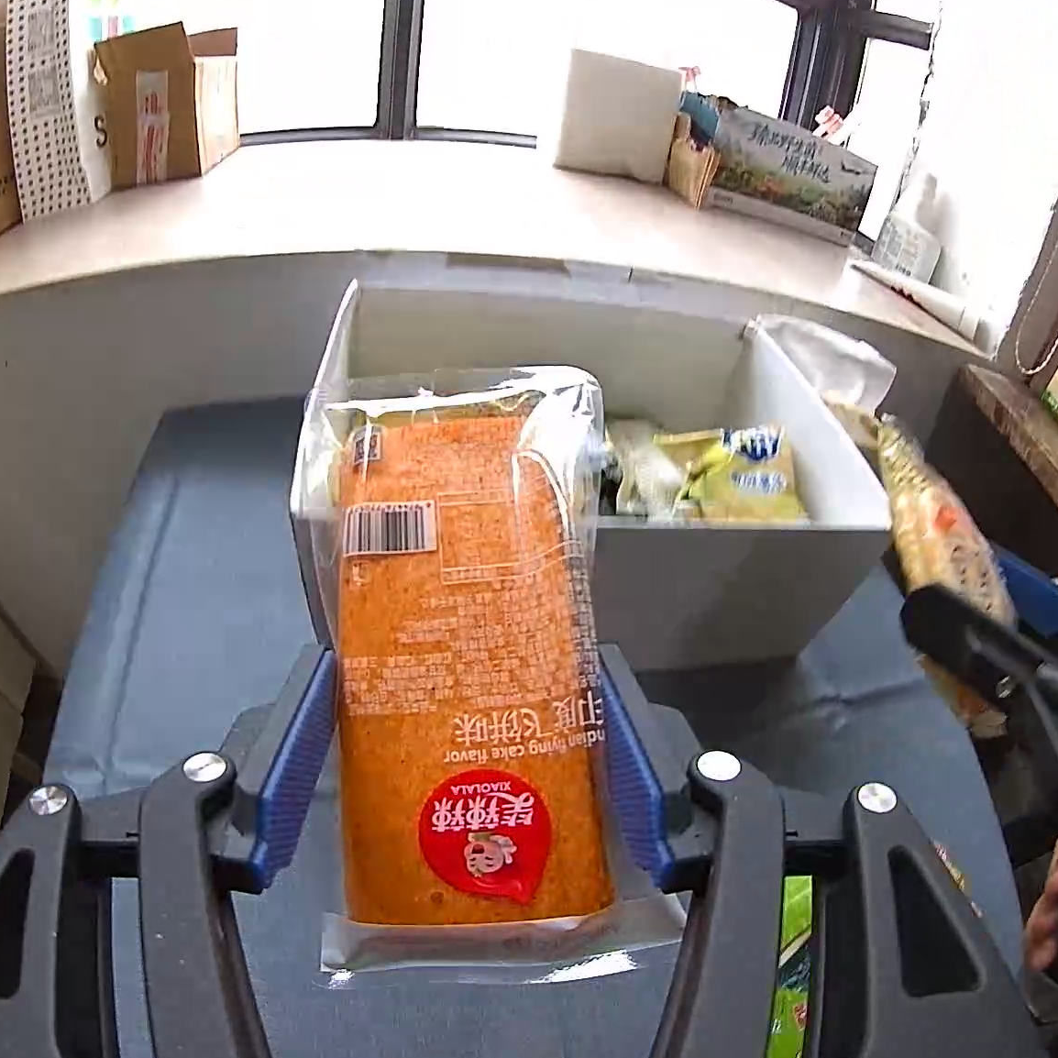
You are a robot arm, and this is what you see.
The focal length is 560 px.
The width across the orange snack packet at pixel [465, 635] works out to 56 millimeters.
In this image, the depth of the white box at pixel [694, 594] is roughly 244 millimeters.
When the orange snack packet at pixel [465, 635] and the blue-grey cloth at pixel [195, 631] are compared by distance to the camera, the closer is the orange snack packet.
